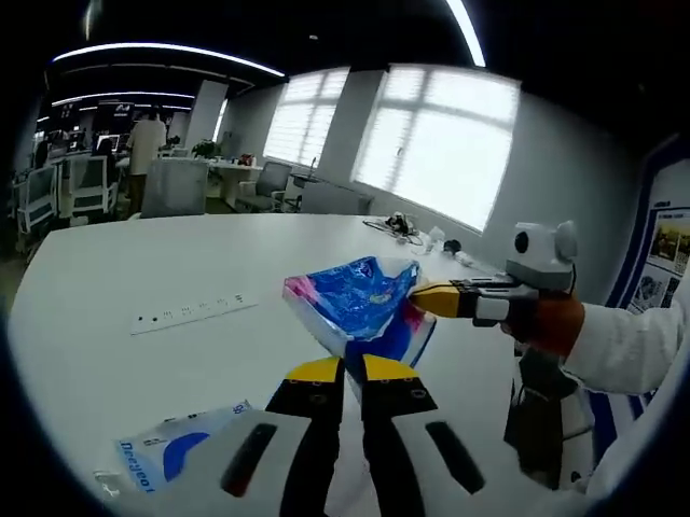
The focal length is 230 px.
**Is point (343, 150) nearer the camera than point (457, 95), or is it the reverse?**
point (457, 95)

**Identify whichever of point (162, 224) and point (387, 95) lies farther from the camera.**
point (387, 95)

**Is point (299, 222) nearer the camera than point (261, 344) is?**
No

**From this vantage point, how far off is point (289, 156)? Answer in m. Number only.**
3.58

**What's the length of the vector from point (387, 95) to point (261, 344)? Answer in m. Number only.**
3.04

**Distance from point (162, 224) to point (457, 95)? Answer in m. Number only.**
2.79

